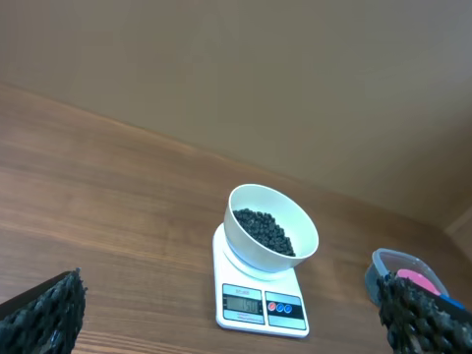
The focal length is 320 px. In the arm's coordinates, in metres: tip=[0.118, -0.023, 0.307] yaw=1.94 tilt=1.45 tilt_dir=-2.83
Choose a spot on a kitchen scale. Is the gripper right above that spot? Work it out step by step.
Kitchen scale: pixel (260, 304)
Spot straight below the gripper: below the picture
Gap right in the picture ≈ 0.168 m
Gap up in the picture ≈ 0.237 m
Picture right, in the arm's axes = (cos(yaw), sin(yaw)) = (cos(1.94), sin(1.94)) = (-0.361, 0.933)
Picture up, in the arm's axes = (-sin(yaw), cos(yaw)) = (-0.933, -0.361)
Move = gap right × picture right + gap up × picture up = 0.168 × (-0.361, 0.933) + 0.237 × (-0.933, -0.361) = (-0.282, 0.071) m
Target = tip + move = (0.118, -0.023) + (-0.282, 0.071) = (-0.164, 0.048) m
Length of the move = √((-0.282)² + 0.071²) = 0.291 m
Lined up (within 0.02 m)? 0.291 ≥ 0.02, so no
